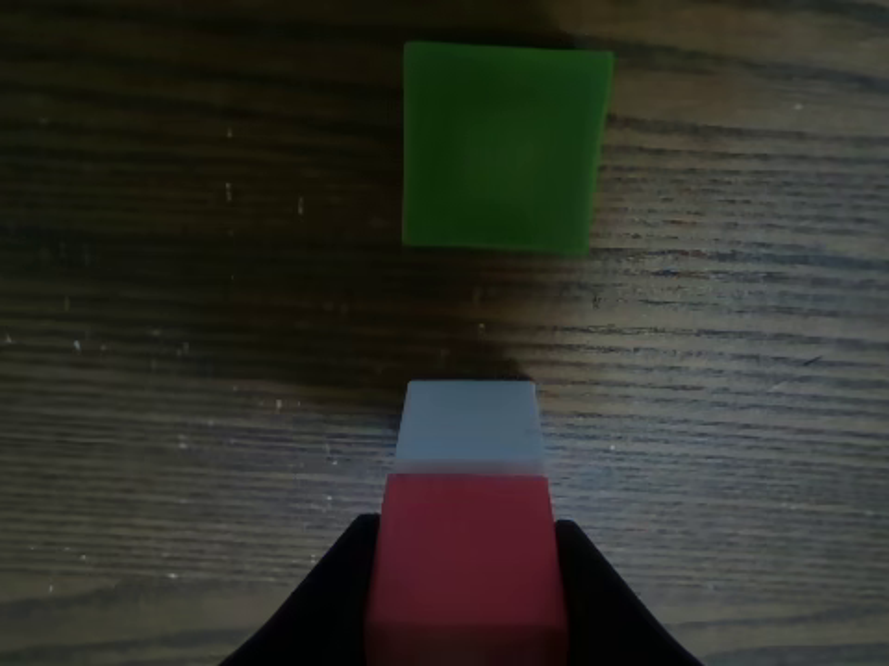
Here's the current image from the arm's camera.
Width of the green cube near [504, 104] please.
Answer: 2.5 cm
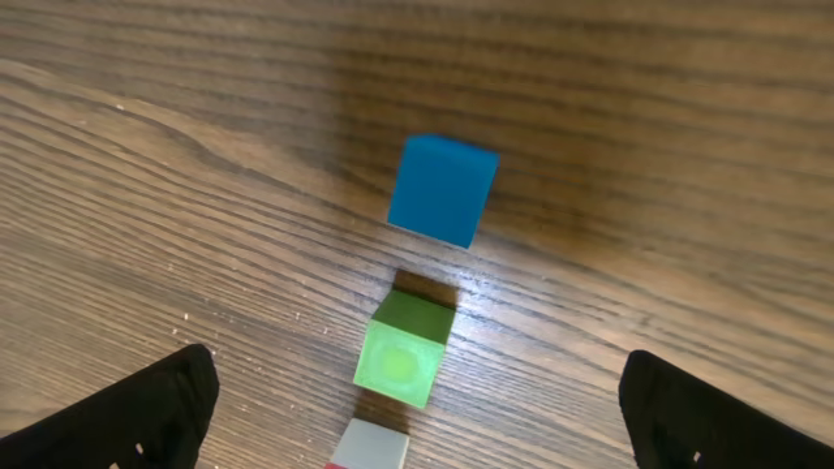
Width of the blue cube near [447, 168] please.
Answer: 2.6 cm
